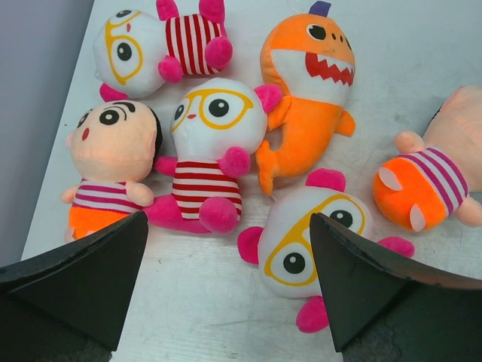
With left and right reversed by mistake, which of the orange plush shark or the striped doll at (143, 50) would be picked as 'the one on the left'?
the orange plush shark
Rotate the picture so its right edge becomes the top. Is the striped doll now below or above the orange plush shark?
below
